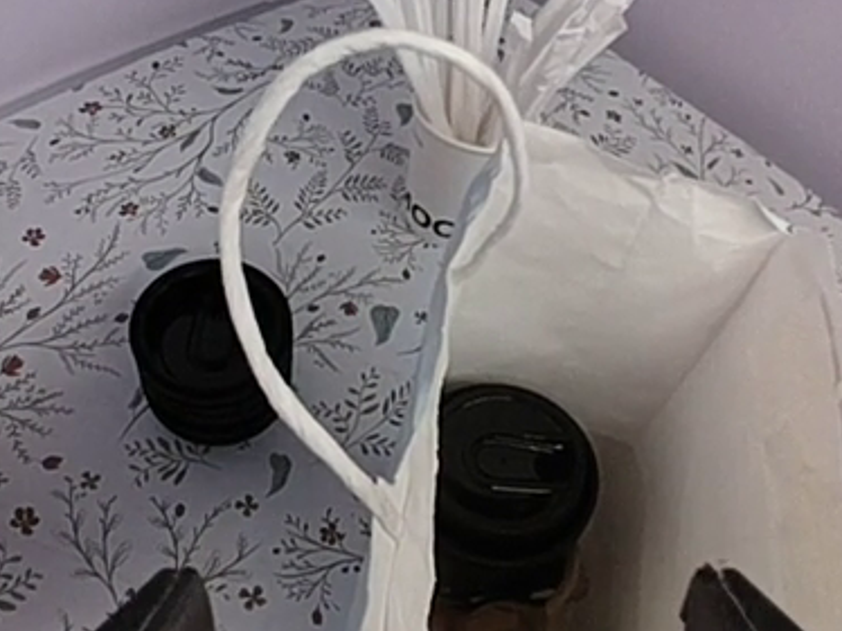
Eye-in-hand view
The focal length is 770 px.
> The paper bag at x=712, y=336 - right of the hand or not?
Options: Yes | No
Yes
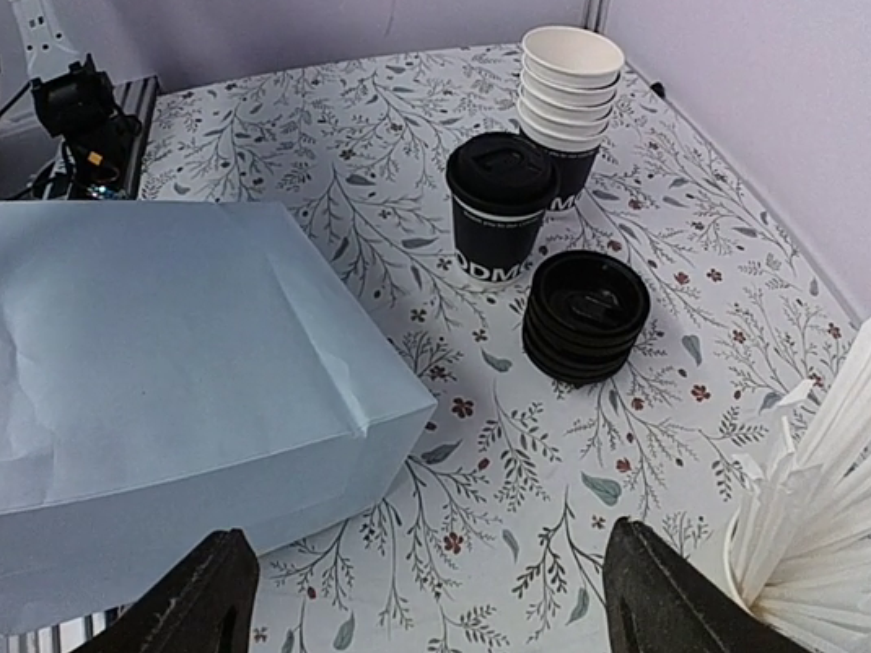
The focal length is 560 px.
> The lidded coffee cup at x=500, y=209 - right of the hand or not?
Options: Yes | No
Yes
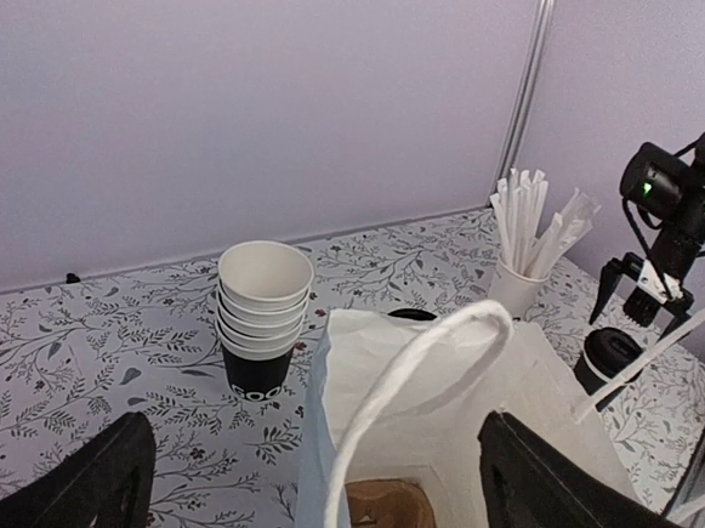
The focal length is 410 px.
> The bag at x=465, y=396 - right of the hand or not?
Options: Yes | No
Yes
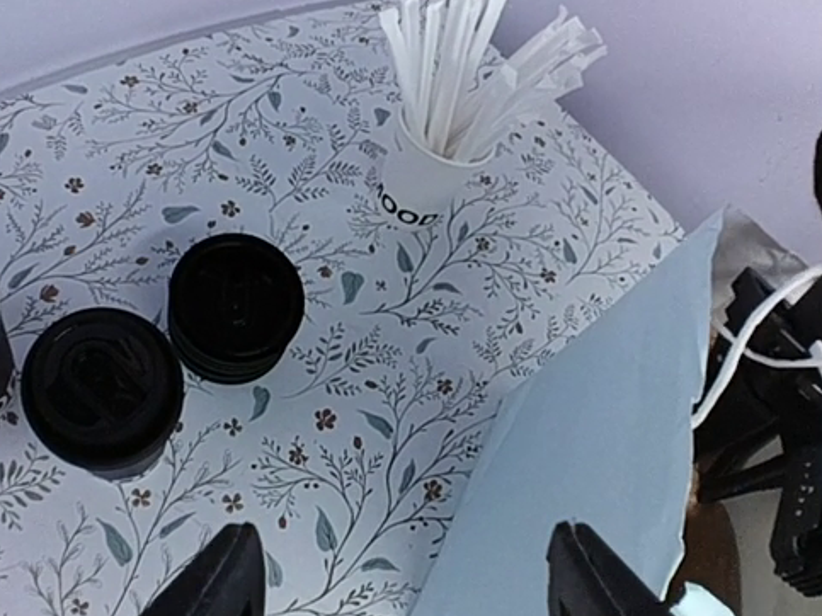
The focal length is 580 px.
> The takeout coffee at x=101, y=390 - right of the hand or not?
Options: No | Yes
No
